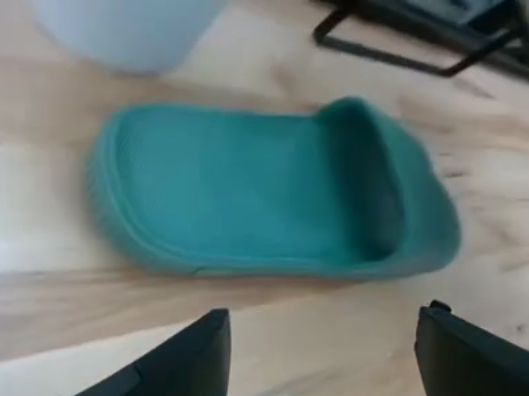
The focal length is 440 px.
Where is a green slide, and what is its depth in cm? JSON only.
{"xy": [237, 192], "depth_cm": 22.8}
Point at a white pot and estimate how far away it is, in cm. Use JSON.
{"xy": [134, 34], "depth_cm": 20.2}
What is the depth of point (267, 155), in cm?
24.3
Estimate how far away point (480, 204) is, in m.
0.443
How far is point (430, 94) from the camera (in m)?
0.439
